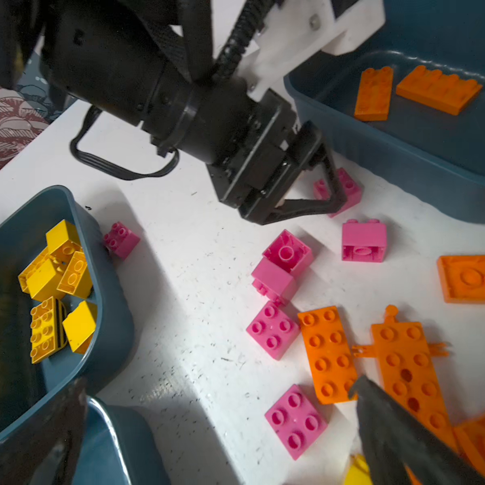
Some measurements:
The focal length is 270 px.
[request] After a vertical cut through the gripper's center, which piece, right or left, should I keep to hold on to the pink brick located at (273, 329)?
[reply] right
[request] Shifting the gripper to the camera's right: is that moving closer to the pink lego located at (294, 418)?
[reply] yes
